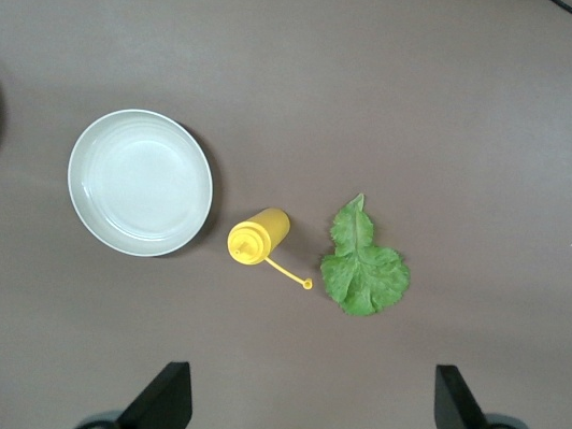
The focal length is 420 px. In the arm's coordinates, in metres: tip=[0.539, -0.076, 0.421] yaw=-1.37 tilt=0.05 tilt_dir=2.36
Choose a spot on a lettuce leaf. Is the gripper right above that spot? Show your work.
Lettuce leaf: at (365, 274)
Spot straight below the gripper: (345, 224)
Error right in the picture ≈ 0.026 m
Error up in the picture ≈ -0.071 m
Picture right, in the arm's axes = (cos(yaw), sin(yaw)) = (cos(-1.37), sin(-1.37)) = (0.199, -0.980)
Picture up, in the arm's axes = (-sin(yaw), cos(yaw)) = (0.980, 0.199)
Move = error right × picture right + error up × picture up = 0.026 × (0.199, -0.980) + (-0.071) × (0.980, 0.199) = (-0.064, -0.040) m
Goal = tip + move = (0.539, -0.076) + (-0.064, -0.040) = (0.475, -0.116) m
Length of the move = √((-0.064)² + (-0.040)²) = 0.075 m
Lined up (within 0.02 m)? 0.075 ≥ 0.02, so no
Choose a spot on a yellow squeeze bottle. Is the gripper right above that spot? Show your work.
Yellow squeeze bottle: at (254, 238)
Spot straight below the gripper: (345, 224)
Error right in the picture ≈ -0.092 m
Error up in the picture ≈ 0.006 m (measured in the arm's xy plane; from this camera angle, the point appears below the landing spot)
Picture right, in the arm's axes = (cos(yaw), sin(yaw)) = (cos(-1.37), sin(-1.37)) = (0.199, -0.980)
Picture up, in the arm's axes = (-sin(yaw), cos(yaw)) = (0.980, 0.199)
Move = error right × picture right + error up × picture up = -0.092 × (0.199, -0.980) + 0.006 × (0.980, 0.199) = (-0.012, 0.091) m
Goal = tip + move = (0.539, -0.076) + (-0.012, 0.091) = (0.527, 0.015) m
Length of the move = √((-0.012)² + 0.091²) = 0.092 m
Lined up (within 0.02 m)? 0.092 ≥ 0.02, so no
